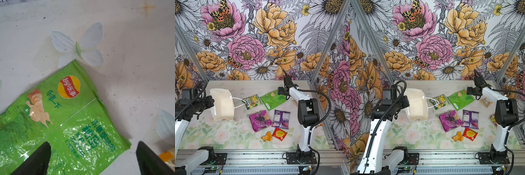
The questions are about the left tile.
**Question:** How far left or right should I steer the arm to line up with the large light-green packet at (60,118) in centimetres?
**Answer:** left by 5.1

**Question:** How far is it, along the gripper's heading, from the fingertips to the large light-green packet at (60,118) in centimetres?
**Answer:** 6.9

